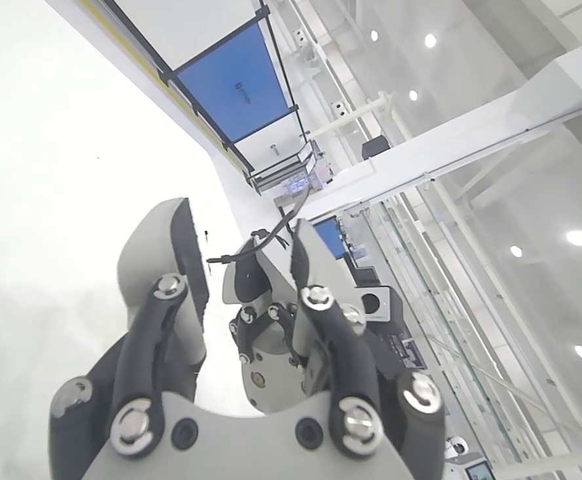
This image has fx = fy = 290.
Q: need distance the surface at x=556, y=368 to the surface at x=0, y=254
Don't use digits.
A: five hundred sixty-one centimetres
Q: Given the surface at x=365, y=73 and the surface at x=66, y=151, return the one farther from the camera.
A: the surface at x=365, y=73
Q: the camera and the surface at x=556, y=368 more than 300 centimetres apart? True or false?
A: true
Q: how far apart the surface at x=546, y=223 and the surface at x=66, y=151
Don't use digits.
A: four hundred fifty-three centimetres
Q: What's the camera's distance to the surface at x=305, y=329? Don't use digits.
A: ten centimetres
